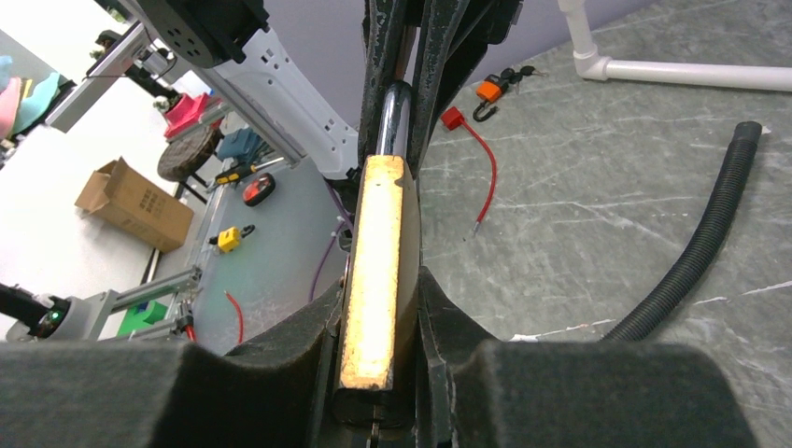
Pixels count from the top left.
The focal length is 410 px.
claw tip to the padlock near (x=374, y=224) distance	5.9 cm.
